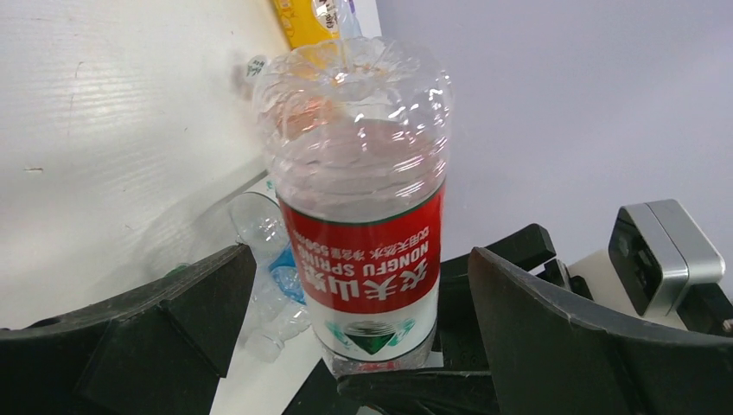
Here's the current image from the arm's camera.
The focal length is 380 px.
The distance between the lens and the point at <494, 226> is 80.5 cm.
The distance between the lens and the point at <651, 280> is 15.7 cm.
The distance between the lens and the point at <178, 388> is 9.4 cm.
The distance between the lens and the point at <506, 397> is 10.7 cm.
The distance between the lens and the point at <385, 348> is 16.3 cm.
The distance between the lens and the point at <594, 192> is 70.4 cm.
